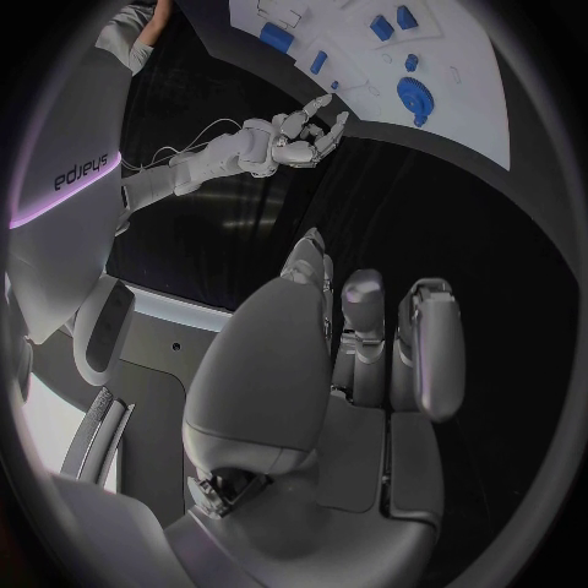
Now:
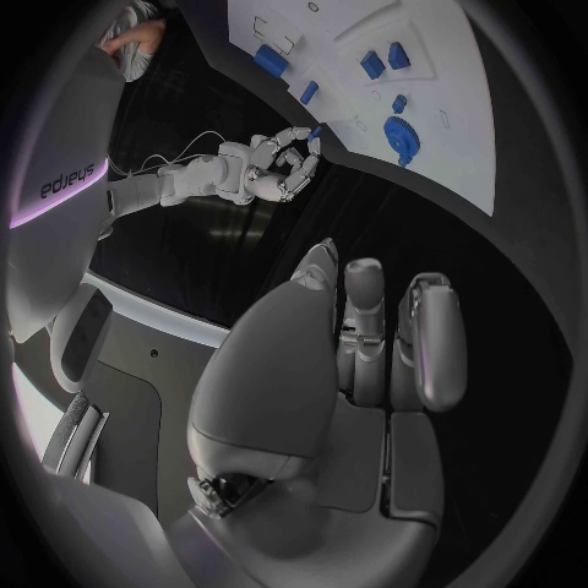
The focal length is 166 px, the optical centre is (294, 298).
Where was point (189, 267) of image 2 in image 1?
[205, 259]
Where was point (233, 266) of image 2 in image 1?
[249, 253]
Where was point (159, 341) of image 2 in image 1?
[181, 334]
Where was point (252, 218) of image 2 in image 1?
[264, 206]
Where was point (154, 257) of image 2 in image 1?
[171, 254]
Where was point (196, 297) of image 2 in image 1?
[214, 288]
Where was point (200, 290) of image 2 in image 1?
[218, 281]
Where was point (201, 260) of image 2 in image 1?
[217, 250]
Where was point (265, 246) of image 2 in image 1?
[280, 229]
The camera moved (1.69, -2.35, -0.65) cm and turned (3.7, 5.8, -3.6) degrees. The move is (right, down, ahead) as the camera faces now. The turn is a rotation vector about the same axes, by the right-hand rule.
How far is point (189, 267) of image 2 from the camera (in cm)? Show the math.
Match in image 1: (205, 259)
Lens distortion: too large to triangulate
Depth by eye ~ 103.0 cm
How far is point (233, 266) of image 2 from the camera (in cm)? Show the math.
Match in image 1: (249, 253)
Lens distortion: too large to triangulate
Depth by eye ~ 105.6 cm
